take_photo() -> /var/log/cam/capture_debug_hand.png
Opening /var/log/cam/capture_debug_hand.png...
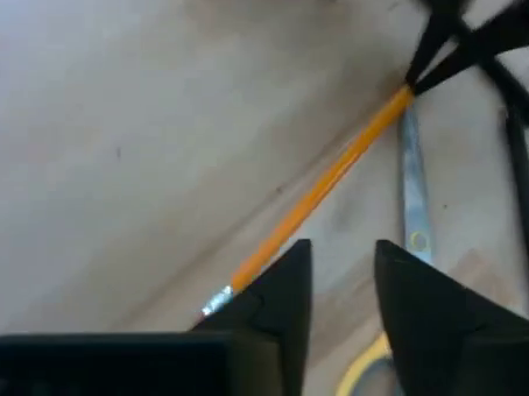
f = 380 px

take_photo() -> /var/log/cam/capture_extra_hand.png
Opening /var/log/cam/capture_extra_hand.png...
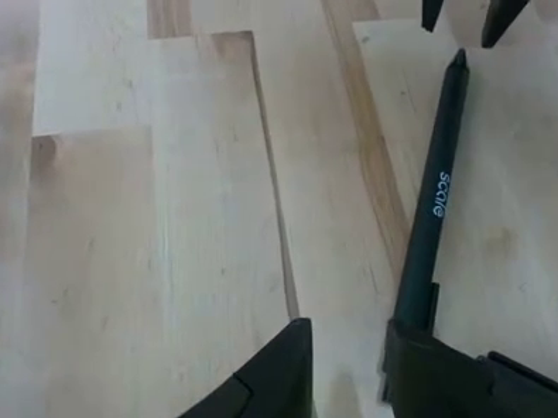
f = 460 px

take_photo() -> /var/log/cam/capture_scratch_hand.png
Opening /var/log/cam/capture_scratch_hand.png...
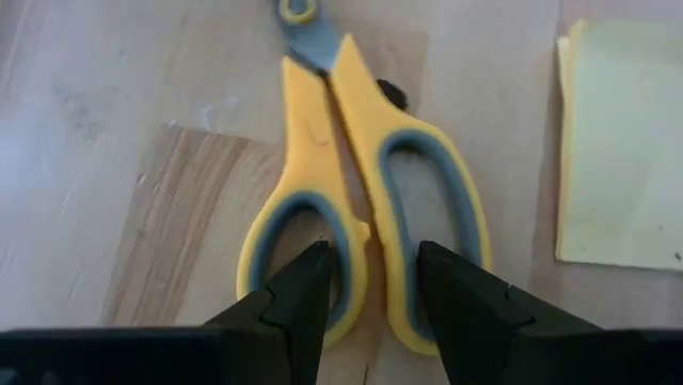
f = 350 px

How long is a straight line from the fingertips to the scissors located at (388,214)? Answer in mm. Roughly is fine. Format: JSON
{"result_mm": 20}
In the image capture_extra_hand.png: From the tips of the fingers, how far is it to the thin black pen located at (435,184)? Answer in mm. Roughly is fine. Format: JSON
{"result_mm": 83}
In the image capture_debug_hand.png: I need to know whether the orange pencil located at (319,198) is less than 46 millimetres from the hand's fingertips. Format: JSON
{"result": false}
